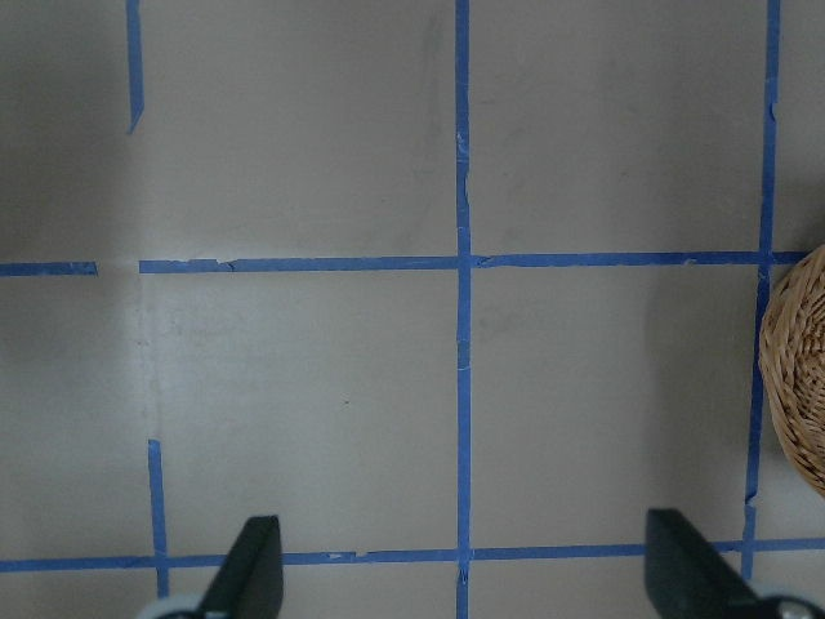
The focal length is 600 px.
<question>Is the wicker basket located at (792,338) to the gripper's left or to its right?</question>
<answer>Right</answer>
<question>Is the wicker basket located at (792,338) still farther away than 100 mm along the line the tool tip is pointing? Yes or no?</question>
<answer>Yes</answer>
